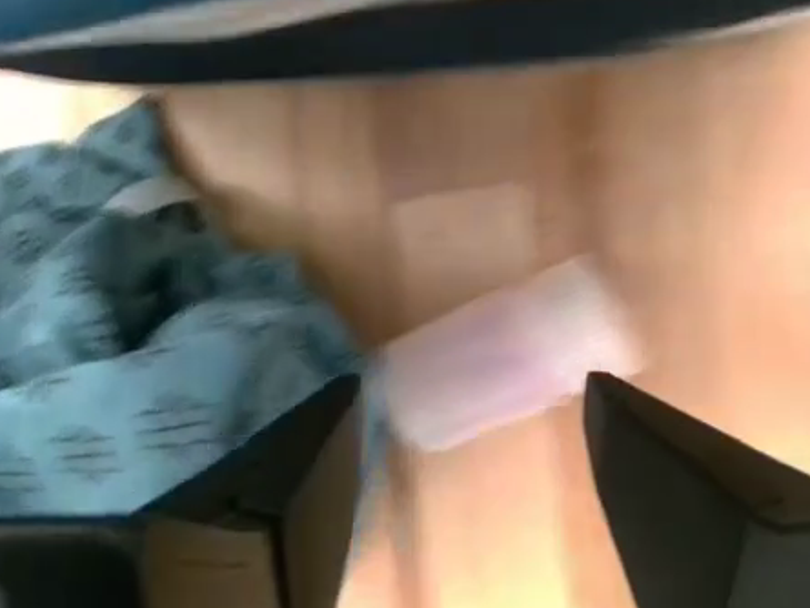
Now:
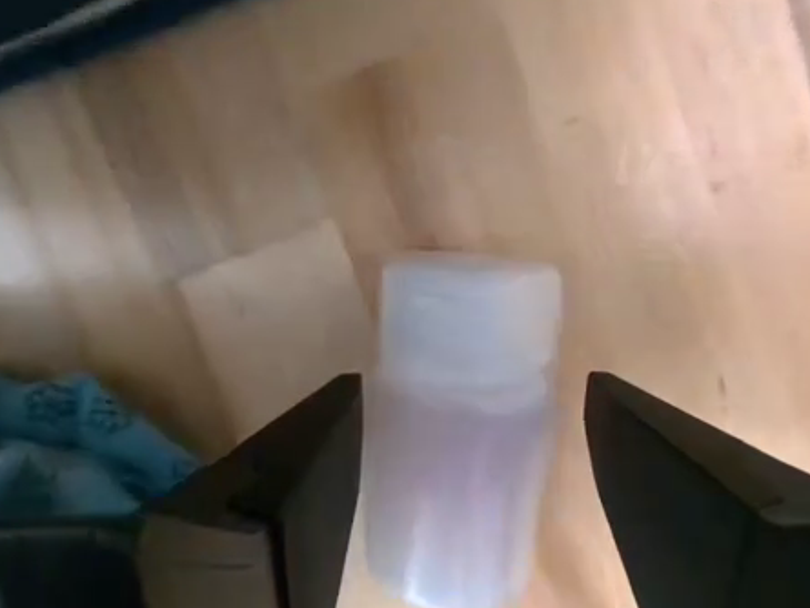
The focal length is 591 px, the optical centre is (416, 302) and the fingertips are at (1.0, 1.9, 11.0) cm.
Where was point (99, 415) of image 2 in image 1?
[289, 289]
